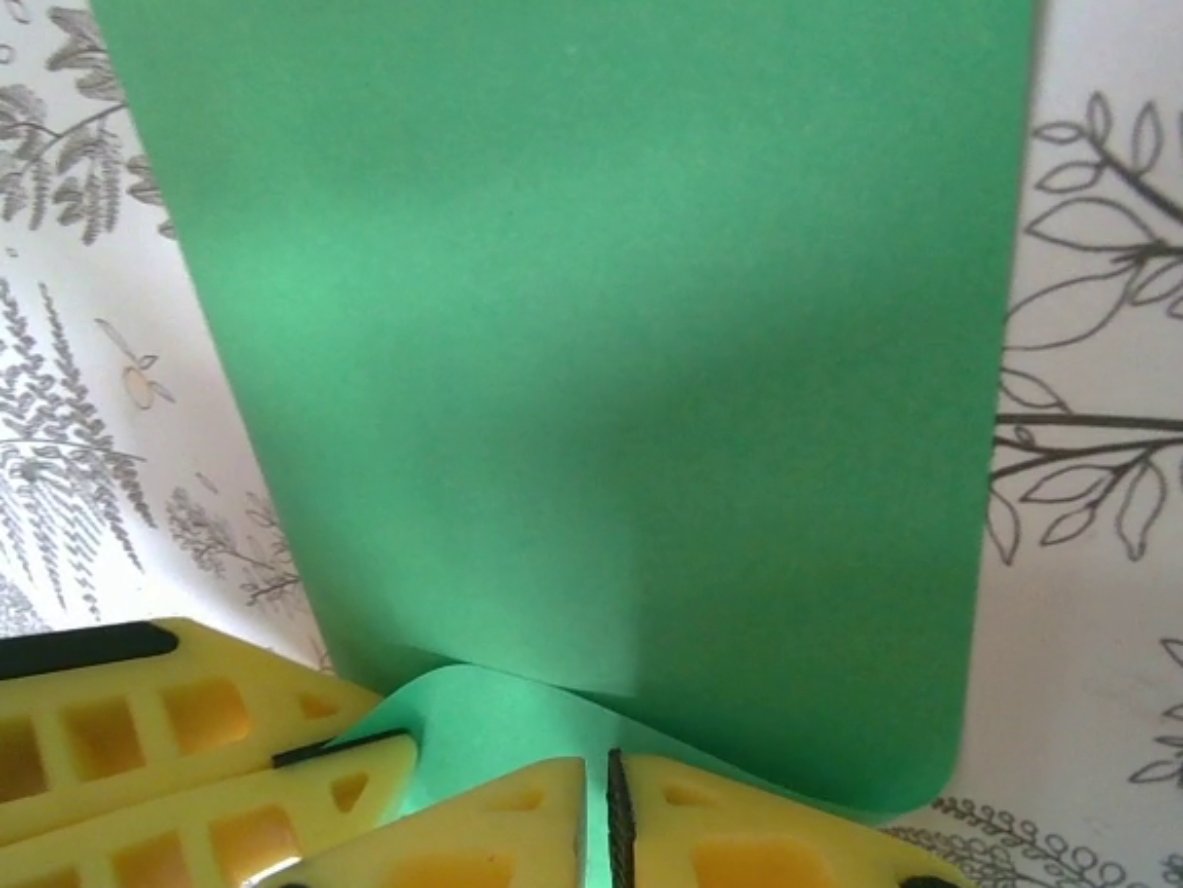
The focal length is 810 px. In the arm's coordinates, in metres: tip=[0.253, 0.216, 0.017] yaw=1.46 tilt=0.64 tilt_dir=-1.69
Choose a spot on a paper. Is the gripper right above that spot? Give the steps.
Paper: at (608, 342)
Going straight down, the gripper lands at: (633, 758)
Gap right in the picture ≈ -0.003 m
Gap up in the picture ≈ 0.051 m
Picture right, in the arm's axes = (cos(yaw), sin(yaw)) = (cos(1.46), sin(1.46)) = (0.111, 0.994)
Picture up, in the arm's axes = (-sin(yaw), cos(yaw)) = (-0.994, 0.111)
Move = gap right * picture right + gap up * picture up = -0.003 * (0.111, 0.994) + 0.051 * (-0.994, 0.111) = (-0.051, 0.003) m
Goal = tip + move = (0.253, 0.216) + (-0.051, 0.003) = (0.202, 0.219) m
Distance to move = sqrt((-0.051)^2 + 0.003^2) = 0.051 m
Lined up (within 0.02 m)? 0.051 >= 0.02, so no
